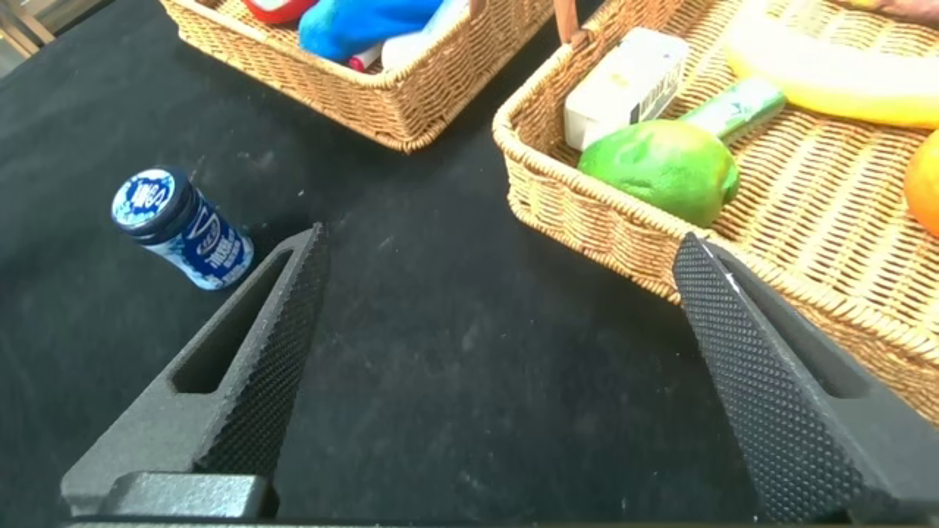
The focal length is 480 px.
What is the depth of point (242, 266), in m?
0.338
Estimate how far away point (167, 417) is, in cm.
7.6
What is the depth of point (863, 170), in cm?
27.4
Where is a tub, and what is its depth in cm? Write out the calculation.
Pixel: (184, 232)
Edge pixels: (158, 254), (209, 203)
Apparent span = √((209 - 158)² + (254 - 203)²) = 72 px
True span ≈ 4.4 cm
Depth = focal length × true span / apparent span = 480 × 4.4 / 72 = 29.3 cm
